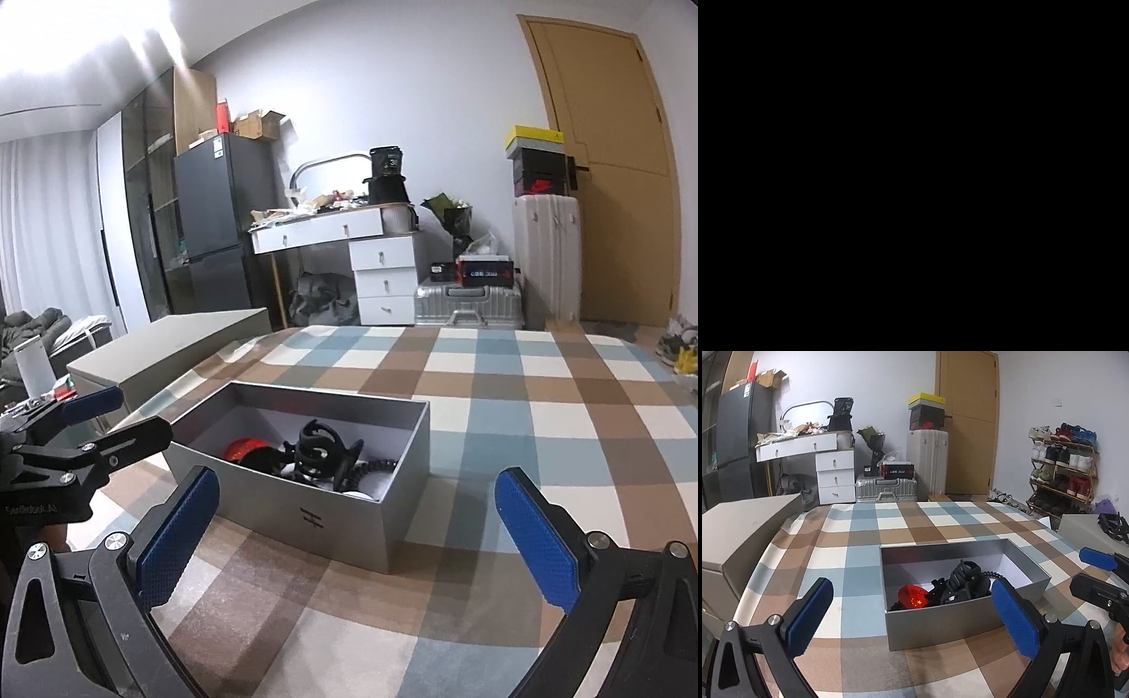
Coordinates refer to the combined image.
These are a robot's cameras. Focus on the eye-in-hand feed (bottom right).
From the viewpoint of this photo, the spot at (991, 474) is 2.3 meters away.
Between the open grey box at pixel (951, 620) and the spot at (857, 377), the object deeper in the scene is the spot at (857, 377).
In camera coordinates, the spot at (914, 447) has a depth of 1.6 meters.
